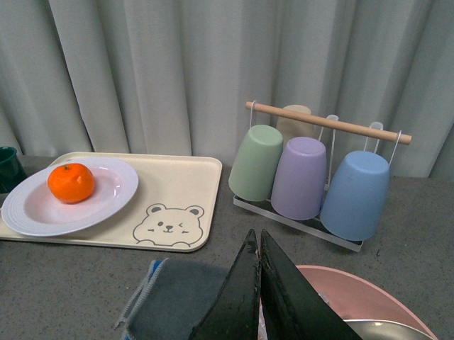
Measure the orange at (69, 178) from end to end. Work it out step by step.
True size ≈ 7.1 cm
Opposite edges: (65, 164), (77, 201)
Size in the image = √((77 − 65)² + (201 − 164)²) = 39 px
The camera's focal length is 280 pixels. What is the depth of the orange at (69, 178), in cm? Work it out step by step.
Distance = focal length × true size / size in the image = 280 × 7.1 / 39 = 51.0 cm
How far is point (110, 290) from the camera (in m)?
0.378
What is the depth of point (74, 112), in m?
0.603
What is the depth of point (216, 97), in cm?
56.2
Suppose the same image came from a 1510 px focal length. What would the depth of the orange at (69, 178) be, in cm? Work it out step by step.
Distance = focal length × true size / size in the image = 1510 × 7.1 / 39 = 274.9 cm
